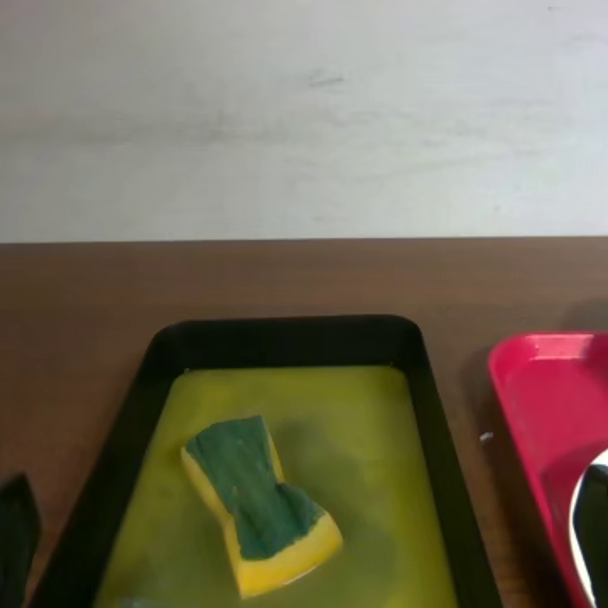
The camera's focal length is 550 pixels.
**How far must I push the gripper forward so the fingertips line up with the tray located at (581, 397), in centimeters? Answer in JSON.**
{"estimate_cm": 23.1}

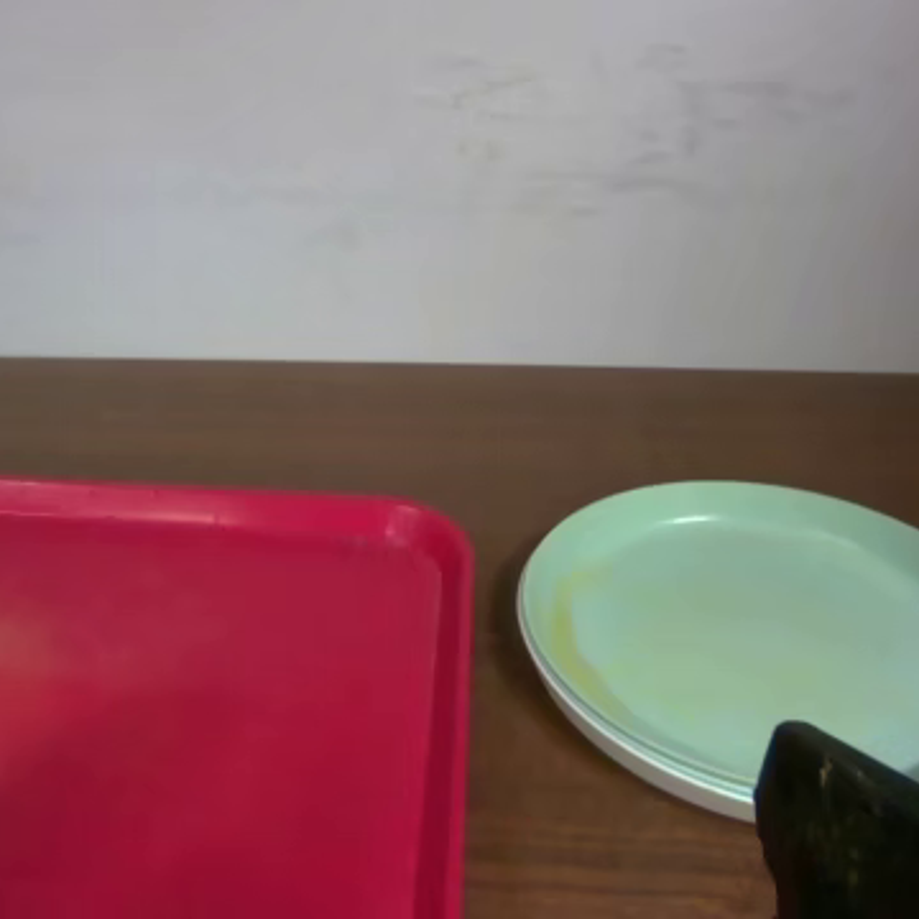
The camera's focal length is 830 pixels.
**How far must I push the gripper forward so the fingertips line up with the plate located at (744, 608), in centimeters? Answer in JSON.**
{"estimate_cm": 22.8}

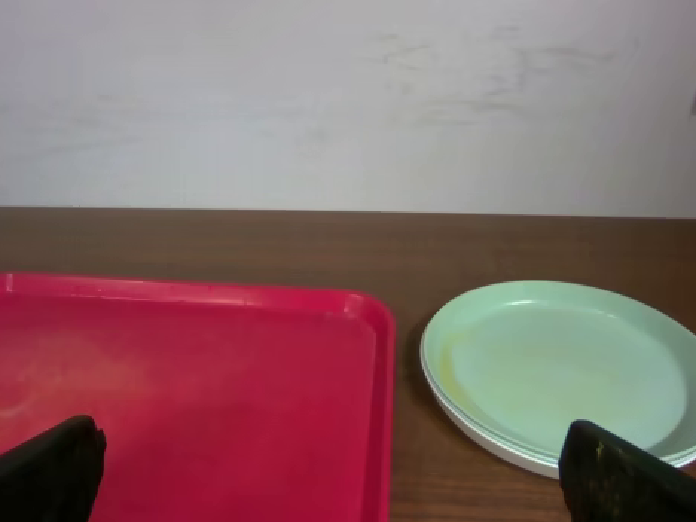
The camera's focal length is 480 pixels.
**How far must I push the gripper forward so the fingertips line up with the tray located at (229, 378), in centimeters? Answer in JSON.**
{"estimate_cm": 21.6}

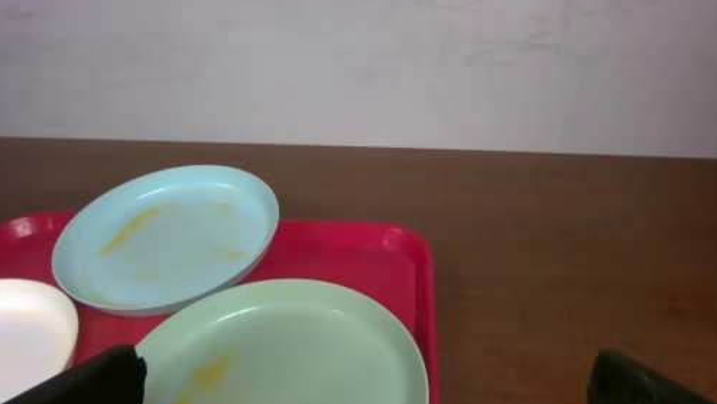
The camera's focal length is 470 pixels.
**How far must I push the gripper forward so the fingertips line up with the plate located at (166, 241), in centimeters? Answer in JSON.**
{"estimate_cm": 29.6}

